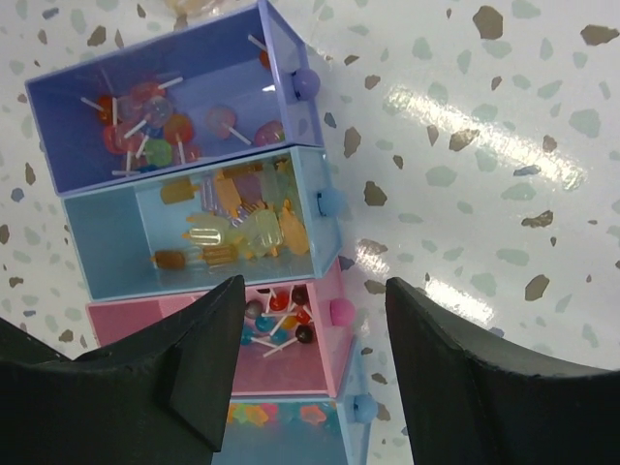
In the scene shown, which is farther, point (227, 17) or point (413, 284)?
point (413, 284)

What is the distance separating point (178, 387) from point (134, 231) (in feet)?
0.847

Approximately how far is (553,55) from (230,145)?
22.0 centimetres

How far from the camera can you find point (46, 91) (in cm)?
24.6

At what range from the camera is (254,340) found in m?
0.305

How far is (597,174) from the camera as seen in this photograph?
238 millimetres

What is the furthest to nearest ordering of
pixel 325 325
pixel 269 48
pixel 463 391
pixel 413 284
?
pixel 413 284
pixel 325 325
pixel 269 48
pixel 463 391

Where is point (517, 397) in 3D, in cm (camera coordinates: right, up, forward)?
(2.7, -2.1, 5.1)

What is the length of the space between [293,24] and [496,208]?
18.8cm

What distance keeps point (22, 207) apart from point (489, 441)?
0.420 metres

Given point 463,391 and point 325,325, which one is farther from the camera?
point 325,325

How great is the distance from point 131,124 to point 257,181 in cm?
10.8

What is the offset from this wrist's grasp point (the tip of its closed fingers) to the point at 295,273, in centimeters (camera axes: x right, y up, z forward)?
(-1.2, -0.3, 8.0)

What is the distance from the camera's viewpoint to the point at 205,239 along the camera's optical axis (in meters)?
0.300

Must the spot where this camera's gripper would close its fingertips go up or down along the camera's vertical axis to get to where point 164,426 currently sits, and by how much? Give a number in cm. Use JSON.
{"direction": "down", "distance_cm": 1.8}

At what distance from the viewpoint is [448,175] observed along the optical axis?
25.9 cm

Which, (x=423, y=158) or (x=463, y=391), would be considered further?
(x=423, y=158)

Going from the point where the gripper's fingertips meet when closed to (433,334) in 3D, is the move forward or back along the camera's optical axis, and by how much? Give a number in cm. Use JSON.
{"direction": "back", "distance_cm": 6.2}

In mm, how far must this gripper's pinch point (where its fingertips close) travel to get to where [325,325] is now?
88

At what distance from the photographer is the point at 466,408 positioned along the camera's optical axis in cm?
6.8

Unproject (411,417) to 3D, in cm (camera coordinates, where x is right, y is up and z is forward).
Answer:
(2.6, -5.1, 10.7)

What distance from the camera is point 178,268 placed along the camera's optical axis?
311 millimetres

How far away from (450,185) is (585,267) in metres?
0.104

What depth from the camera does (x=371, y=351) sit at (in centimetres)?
29.9

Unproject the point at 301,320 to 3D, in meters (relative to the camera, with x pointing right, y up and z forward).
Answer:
(-0.012, -0.062, 0.291)

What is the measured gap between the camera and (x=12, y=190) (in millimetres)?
347

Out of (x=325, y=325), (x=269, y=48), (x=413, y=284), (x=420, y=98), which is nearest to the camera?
(x=269, y=48)
